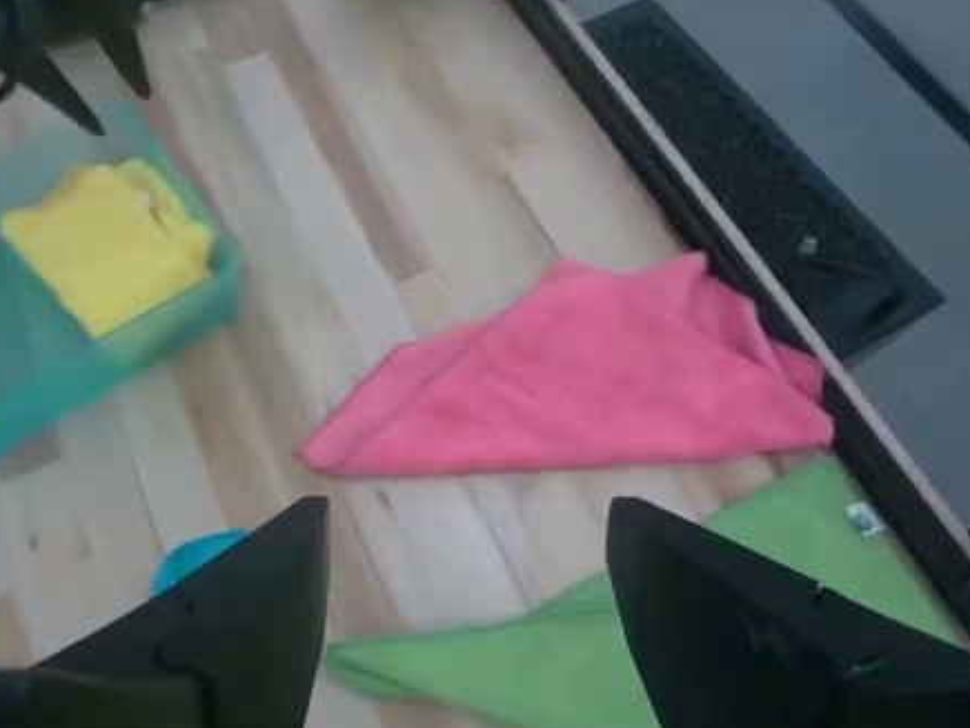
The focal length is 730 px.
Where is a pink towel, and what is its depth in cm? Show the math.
Pixel: (628, 370)
Edge pixels: (368, 376), (794, 351)
Span in pixels = sqrt((794 - 368)^2 + (376 - 351)^2) = 427 px
Actual span: about 29.9 cm
Depth = focal length * actual span / span in pixels = 730 * 29.9 / 427 = 51.1 cm
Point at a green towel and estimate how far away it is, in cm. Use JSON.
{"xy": [535, 673], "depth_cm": 43.0}
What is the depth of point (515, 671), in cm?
43.0
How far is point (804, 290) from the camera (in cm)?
85.3
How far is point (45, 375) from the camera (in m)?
0.521
